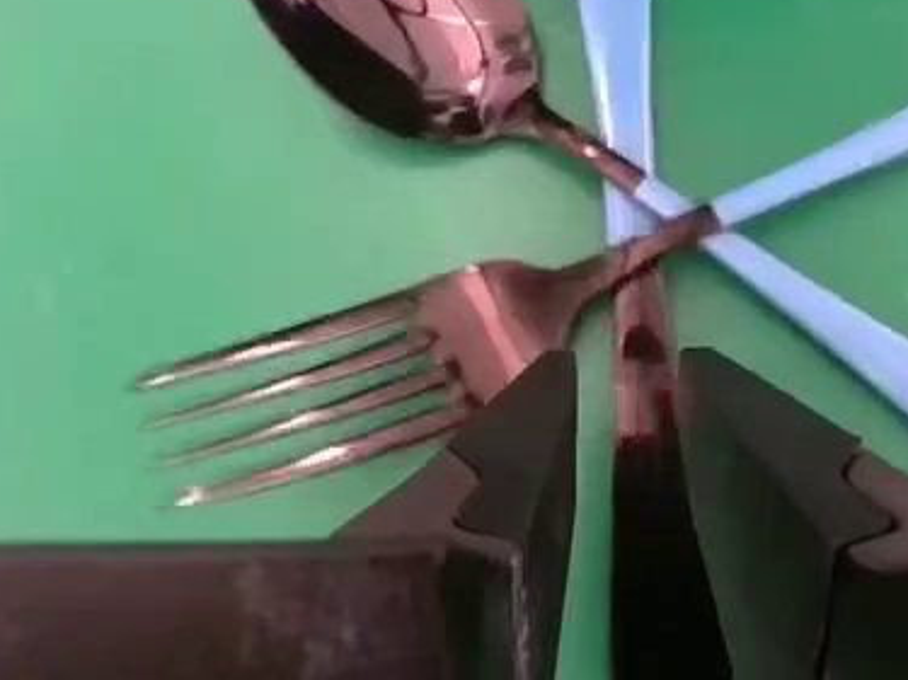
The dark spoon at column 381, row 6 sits 8.2 centimeters from the gripper's fingertips.
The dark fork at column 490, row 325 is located 3.4 centimeters from the end effector's fingertips.
